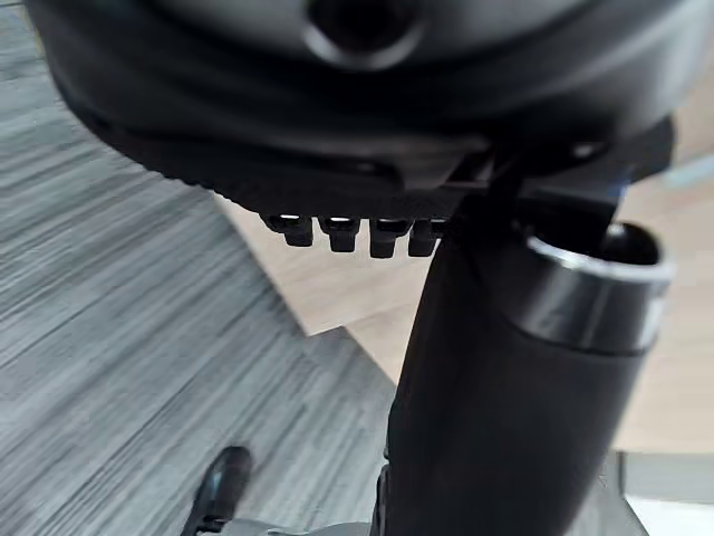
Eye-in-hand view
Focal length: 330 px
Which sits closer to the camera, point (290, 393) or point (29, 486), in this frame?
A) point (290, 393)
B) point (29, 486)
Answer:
B) point (29, 486)
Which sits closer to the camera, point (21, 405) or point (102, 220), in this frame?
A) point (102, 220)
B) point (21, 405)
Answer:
B) point (21, 405)
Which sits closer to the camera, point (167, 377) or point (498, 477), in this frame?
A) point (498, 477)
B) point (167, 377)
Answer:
A) point (498, 477)
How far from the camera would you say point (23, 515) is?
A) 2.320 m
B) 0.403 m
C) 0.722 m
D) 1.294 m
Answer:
B) 0.403 m
